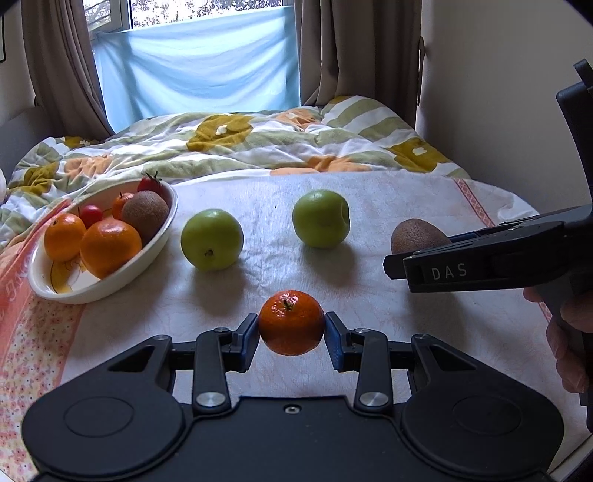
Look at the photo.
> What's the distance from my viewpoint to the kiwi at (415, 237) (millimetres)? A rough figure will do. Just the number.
199
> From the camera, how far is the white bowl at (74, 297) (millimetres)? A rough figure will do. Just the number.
180
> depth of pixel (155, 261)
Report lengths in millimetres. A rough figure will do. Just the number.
250
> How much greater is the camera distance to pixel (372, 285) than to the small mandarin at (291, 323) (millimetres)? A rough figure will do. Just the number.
95
